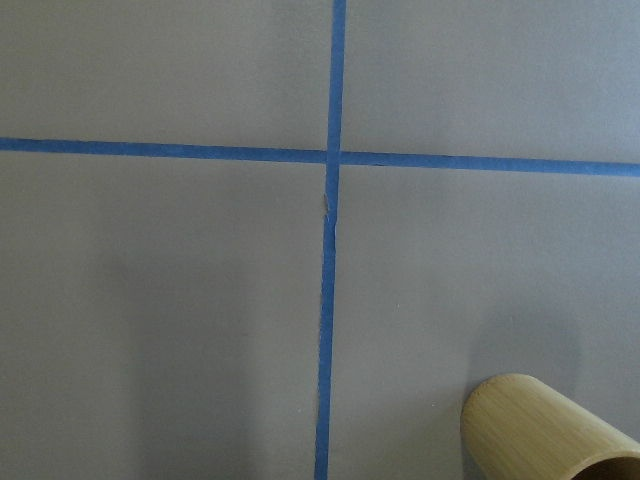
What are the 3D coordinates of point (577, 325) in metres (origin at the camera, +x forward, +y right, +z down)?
(0.363, 0.201, 0.068)

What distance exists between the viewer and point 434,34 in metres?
0.36

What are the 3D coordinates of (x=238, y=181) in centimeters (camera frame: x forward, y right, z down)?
(35.5, -6.4, -4.4)

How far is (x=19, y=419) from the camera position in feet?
1.15

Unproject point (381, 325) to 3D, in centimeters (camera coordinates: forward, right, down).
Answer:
(35.8, 4.7, 6.7)

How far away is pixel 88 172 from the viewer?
352 mm

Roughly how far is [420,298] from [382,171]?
103mm

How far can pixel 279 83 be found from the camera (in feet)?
1.17

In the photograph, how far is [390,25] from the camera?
1.181ft

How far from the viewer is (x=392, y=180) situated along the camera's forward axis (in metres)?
0.36

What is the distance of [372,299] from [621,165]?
224 millimetres

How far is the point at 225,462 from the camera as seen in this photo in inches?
13.92

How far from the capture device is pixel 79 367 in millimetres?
351

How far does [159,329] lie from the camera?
1.157ft

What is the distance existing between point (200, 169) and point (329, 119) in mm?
106

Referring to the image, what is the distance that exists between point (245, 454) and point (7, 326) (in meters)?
0.20

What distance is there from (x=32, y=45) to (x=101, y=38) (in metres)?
0.05

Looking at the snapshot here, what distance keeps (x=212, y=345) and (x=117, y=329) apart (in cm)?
7.3
